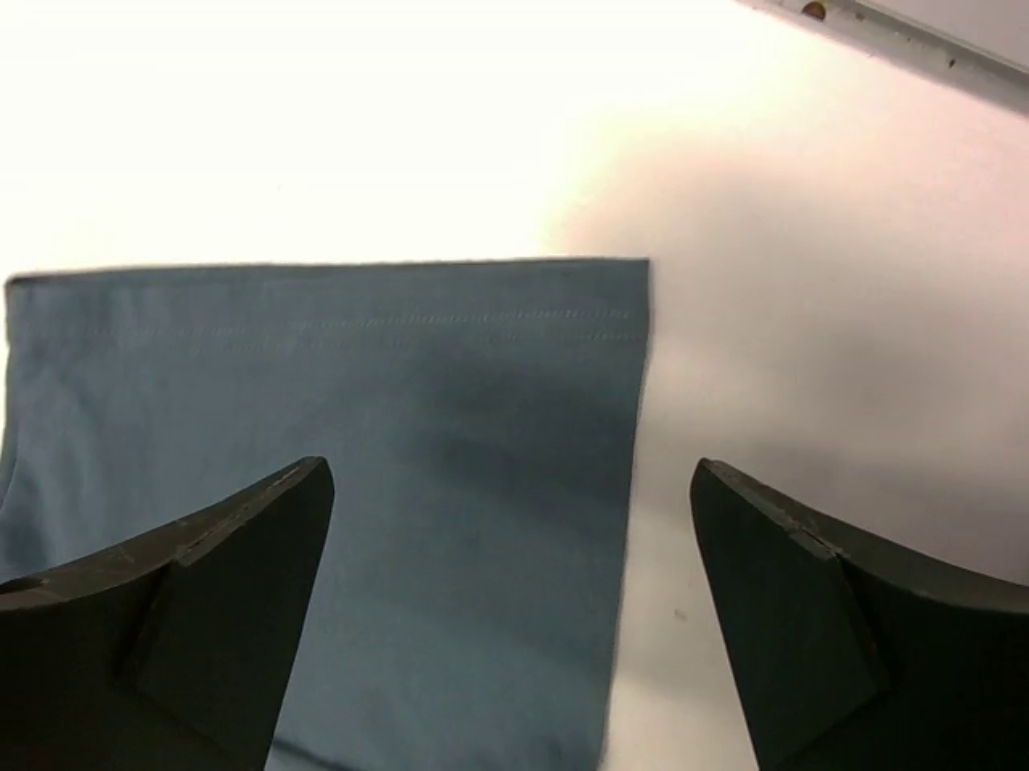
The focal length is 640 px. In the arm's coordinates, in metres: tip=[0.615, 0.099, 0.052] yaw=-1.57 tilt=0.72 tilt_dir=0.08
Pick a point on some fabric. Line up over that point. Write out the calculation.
Fabric: pixel (467, 394)
Going straight down, the gripper lands at: (522, 432)
Error right in the picture ≈ -0.016 m
Error up in the picture ≈ 0.011 m
Picture right, in the arm's axes = (cos(yaw), sin(yaw)) = (cos(-1.57), sin(-1.57)) = (0.001, -1.000)
Picture up, in the arm's axes = (-sin(yaw), cos(yaw)) = (1.000, 0.001)
Move = error right × picture right + error up × picture up = -0.016 × (0.001, -1.000) + 0.011 × (1.000, 0.001) = (0.011, 0.016) m
Goal = tip + move = (0.615, 0.099) + (0.011, 0.016) = (0.626, 0.115) m
Distance to move = √(0.011² + 0.016²) = 0.019 m
Lined up before moving (within 0.02 m)? 0.019 < 0.02, so yes
